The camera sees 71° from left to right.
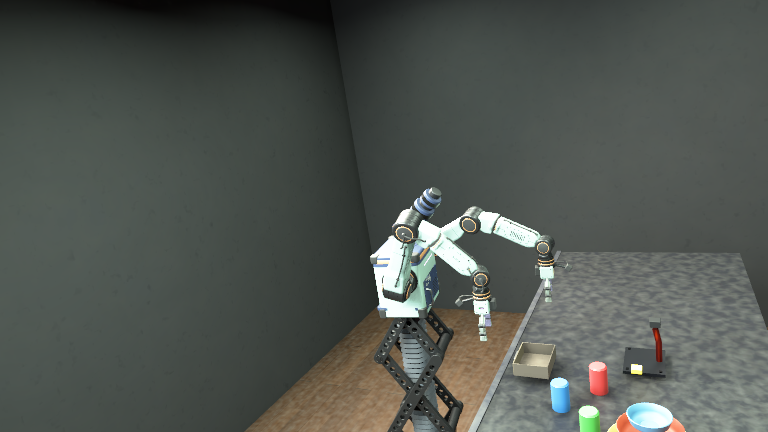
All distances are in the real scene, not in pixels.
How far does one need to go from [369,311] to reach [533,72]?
2586 millimetres

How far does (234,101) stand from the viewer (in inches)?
142.04

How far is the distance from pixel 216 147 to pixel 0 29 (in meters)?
1.31

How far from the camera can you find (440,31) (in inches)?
169.39

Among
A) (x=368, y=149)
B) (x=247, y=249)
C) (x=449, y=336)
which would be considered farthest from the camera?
(x=368, y=149)

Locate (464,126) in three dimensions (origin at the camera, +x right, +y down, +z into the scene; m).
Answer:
(0.657, -0.731, 4.435)

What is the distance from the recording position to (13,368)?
7.729ft

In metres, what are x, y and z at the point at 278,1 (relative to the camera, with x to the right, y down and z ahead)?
(-0.786, -1.599, 4.048)

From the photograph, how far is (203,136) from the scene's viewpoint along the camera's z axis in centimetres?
335.8

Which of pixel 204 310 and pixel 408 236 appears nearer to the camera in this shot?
pixel 408 236

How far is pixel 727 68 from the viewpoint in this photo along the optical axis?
354.6 cm

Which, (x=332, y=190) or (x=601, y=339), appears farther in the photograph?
(x=332, y=190)

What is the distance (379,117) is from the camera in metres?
4.75

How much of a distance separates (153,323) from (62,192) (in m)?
0.86

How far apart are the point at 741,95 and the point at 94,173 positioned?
3.92m

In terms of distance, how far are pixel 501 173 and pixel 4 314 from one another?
3403mm

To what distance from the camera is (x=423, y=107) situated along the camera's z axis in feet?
14.91

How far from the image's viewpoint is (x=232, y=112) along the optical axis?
11.773ft

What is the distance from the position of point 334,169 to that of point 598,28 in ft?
7.56

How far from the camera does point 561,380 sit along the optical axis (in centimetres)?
185.4

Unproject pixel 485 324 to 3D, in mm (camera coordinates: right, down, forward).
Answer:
(387, 414, 2072)

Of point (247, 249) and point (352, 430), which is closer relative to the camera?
point (352, 430)

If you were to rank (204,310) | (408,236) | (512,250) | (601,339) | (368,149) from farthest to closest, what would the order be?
(368,149) → (512,250) → (204,310) → (601,339) → (408,236)
